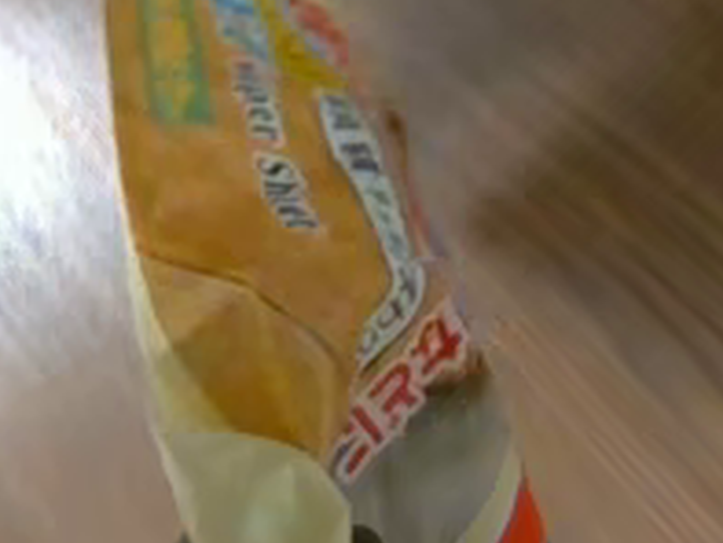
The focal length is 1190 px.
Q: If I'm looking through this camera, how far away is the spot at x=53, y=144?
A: 34.6 centimeters
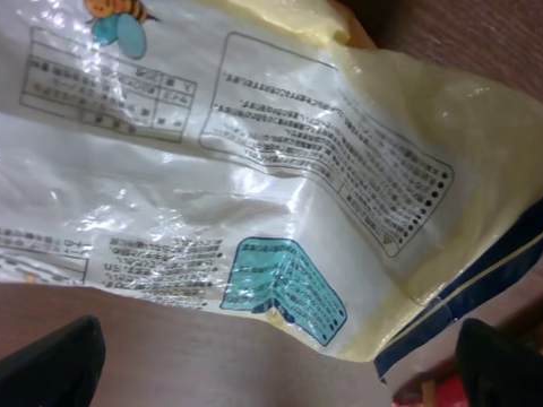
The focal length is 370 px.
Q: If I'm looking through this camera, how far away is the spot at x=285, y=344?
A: 21.9 centimeters
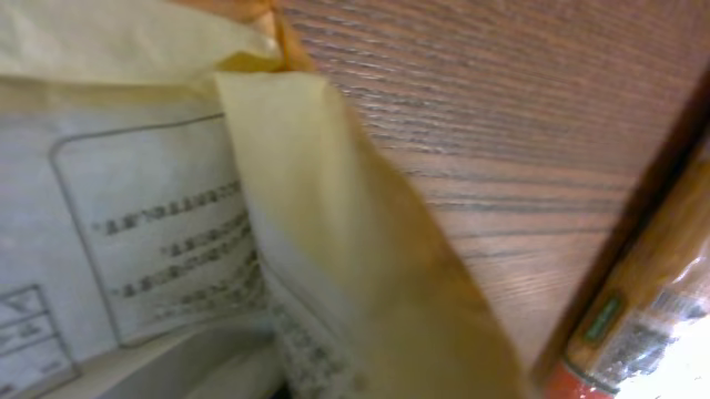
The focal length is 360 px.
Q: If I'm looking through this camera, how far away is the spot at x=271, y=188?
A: 7.5 centimeters
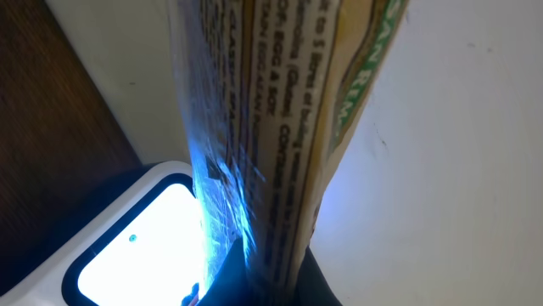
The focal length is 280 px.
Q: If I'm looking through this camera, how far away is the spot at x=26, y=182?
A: 17.4 centimeters
